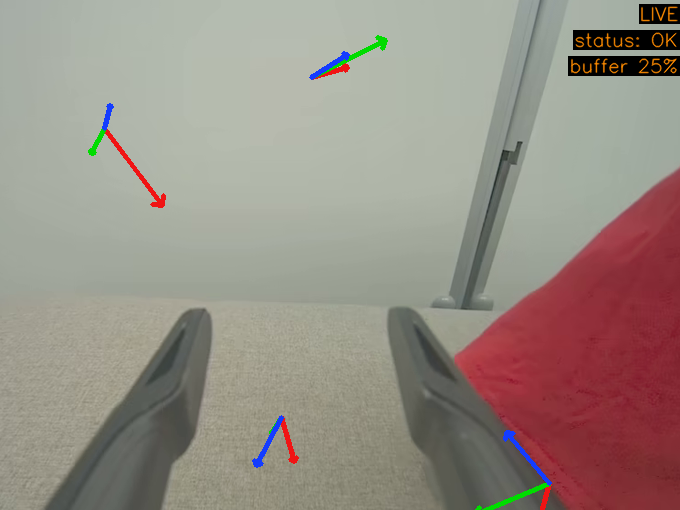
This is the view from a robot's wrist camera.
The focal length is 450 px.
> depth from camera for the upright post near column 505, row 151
I'd estimate 72.1 centimetres.
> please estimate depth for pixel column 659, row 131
The camera is 72.9 centimetres from pixel column 659, row 131.
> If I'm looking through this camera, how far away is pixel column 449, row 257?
76.9 centimetres, roughly.
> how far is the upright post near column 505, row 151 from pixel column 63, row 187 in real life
~67.0 centimetres
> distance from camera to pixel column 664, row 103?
Pixel column 664, row 103 sits about 71.2 centimetres away.
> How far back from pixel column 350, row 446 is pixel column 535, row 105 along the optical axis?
Looks like 42.9 centimetres.
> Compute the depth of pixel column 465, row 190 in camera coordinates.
72.5 centimetres or so.
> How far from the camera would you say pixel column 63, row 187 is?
Roughly 64.3 centimetres from the viewpoint.
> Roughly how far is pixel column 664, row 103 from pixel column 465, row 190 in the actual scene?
About 32.0 centimetres apart.
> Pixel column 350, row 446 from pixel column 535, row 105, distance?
I'd say 61.3 centimetres.
